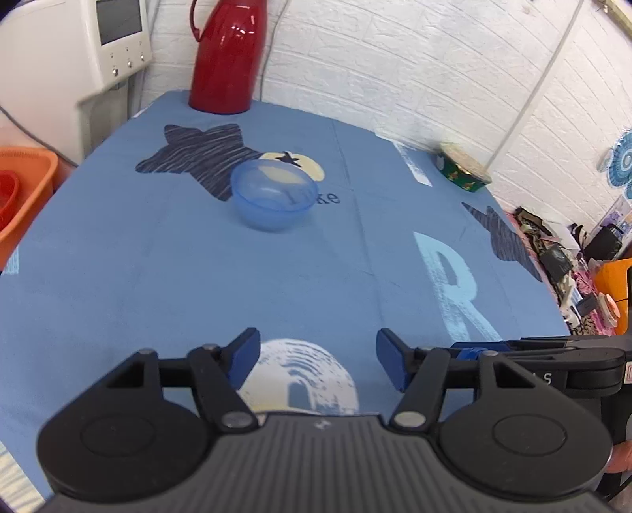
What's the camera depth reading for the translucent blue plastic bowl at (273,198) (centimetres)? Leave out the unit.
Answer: 38.3
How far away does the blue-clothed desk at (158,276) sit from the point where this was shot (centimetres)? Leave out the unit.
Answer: 25.1
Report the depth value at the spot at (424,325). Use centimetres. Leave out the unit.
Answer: 32.5
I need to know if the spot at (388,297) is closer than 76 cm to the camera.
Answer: Yes
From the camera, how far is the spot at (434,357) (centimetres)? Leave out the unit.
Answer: 9.7
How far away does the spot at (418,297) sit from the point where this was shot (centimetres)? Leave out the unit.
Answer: 35.2
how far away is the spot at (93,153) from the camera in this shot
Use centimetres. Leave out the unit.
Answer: 32.4
